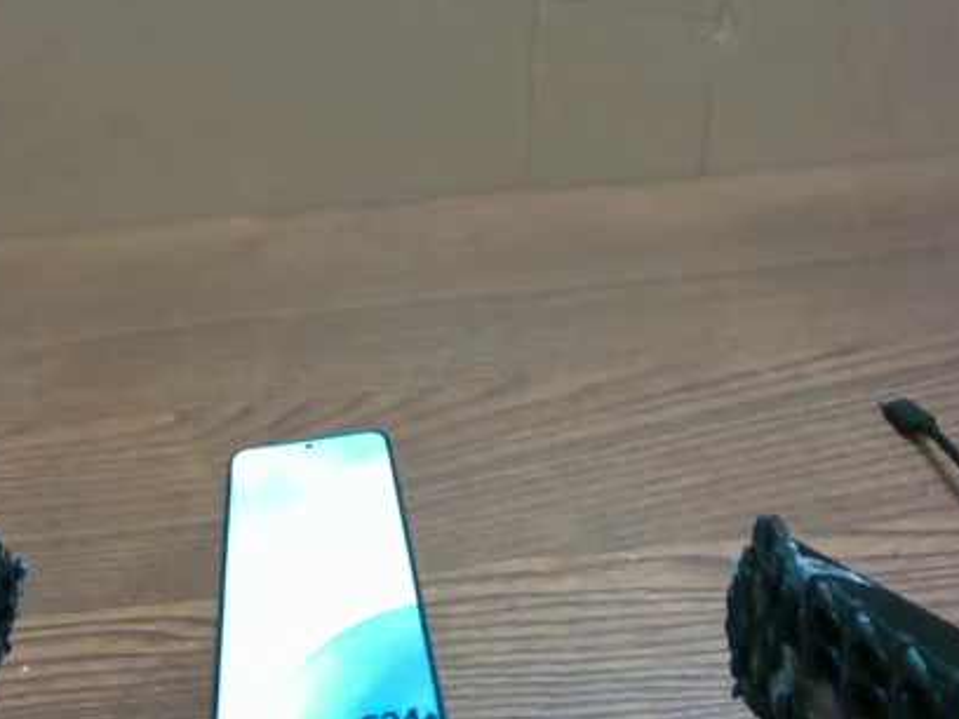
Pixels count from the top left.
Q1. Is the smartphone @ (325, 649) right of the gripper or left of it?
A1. Hmm, left.

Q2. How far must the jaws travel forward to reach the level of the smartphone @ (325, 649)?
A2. 0.115 meters more.

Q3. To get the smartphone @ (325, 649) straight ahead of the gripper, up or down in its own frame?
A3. It's down.

